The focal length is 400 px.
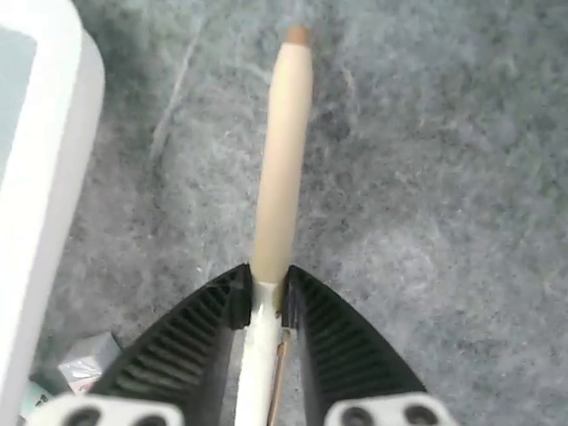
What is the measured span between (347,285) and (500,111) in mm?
75

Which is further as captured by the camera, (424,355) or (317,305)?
(424,355)

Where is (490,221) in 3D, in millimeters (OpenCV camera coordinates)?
(69, 3, 134)

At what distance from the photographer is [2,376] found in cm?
9.4

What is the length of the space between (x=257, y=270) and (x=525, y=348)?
0.367 ft

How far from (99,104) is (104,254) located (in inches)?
2.14

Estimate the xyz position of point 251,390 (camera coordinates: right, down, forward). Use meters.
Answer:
(-0.011, 0.059, 0.135)

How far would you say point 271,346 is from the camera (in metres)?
0.131

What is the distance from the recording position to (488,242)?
13.7 centimetres

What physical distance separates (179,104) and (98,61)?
2.4cm

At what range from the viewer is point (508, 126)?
0.122m

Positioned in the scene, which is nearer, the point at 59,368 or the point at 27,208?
the point at 27,208

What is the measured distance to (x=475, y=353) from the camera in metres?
0.156

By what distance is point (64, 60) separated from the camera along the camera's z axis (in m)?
0.099

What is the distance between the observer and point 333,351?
9.5 cm

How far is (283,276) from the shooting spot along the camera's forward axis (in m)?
0.127
